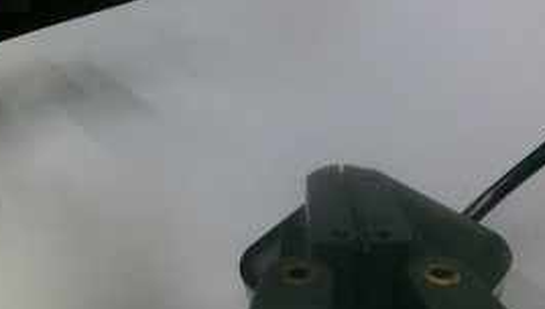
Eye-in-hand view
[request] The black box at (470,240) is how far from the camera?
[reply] 4.5 inches
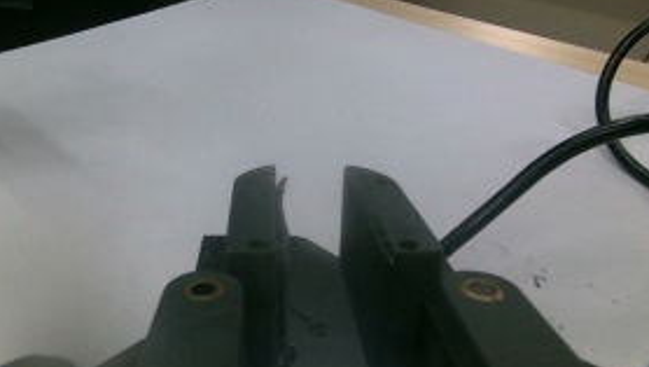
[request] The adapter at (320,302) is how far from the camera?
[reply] 5.8 inches
